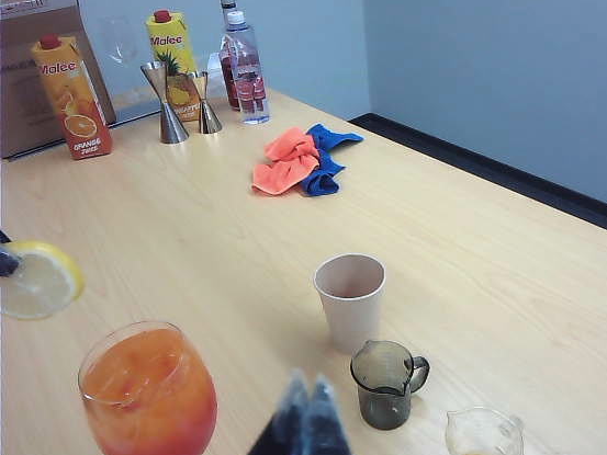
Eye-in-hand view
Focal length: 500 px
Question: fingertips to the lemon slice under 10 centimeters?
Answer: No.

